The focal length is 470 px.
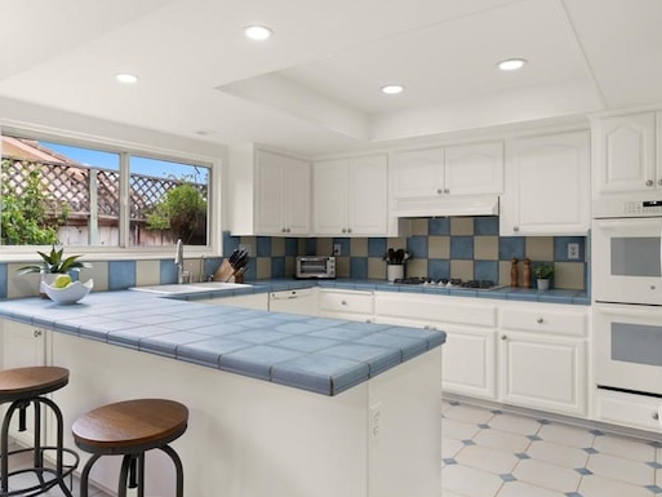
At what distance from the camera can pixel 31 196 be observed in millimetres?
3069

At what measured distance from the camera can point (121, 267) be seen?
11.2ft

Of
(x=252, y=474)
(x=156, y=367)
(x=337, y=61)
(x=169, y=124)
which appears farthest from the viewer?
(x=169, y=124)

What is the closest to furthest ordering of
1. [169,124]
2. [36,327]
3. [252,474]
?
1. [252,474]
2. [36,327]
3. [169,124]

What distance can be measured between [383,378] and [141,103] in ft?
7.56

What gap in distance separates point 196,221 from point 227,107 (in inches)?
55.0

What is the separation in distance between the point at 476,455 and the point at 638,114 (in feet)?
7.37

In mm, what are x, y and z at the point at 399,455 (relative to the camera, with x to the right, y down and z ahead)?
(231, 698, 1598)

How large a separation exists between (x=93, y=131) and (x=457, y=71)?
2.45 m

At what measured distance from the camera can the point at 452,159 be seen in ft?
12.5

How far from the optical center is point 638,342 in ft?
9.40

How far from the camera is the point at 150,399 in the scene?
1.82 m

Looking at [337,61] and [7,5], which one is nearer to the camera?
[7,5]

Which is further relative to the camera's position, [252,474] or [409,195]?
[409,195]

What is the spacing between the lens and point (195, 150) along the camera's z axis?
392 cm

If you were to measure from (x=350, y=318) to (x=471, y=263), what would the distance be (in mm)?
1146

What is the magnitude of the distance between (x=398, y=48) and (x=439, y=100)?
0.99 metres

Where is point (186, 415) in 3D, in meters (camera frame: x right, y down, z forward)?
(-0.52, 0.59, 1.68)

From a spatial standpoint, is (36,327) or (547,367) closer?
(36,327)

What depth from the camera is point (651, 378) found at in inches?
112

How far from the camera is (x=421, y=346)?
1.66m

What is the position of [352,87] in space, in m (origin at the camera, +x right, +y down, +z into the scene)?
(0.15, -1.11, 3.24)

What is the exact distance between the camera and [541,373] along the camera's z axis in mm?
3210
